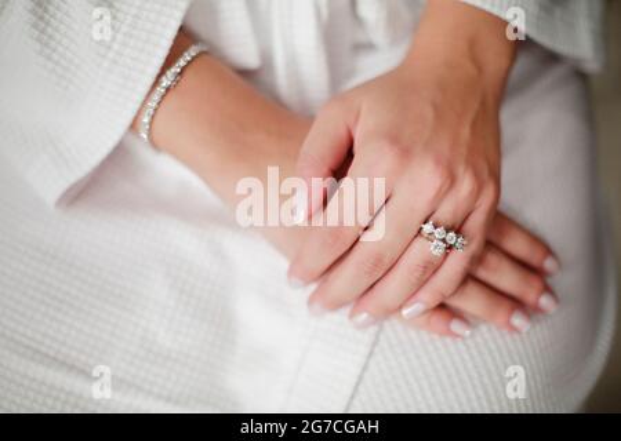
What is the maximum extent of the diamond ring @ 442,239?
Around 22 mm long.
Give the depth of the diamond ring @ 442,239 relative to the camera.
Looks like 435 mm.
